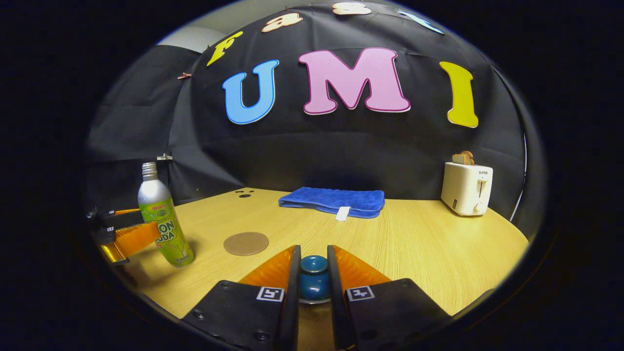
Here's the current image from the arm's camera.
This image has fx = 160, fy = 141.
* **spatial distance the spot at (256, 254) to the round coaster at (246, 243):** 47 millimeters.
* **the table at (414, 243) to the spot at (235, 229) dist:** 416 millimeters.
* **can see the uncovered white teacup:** No.
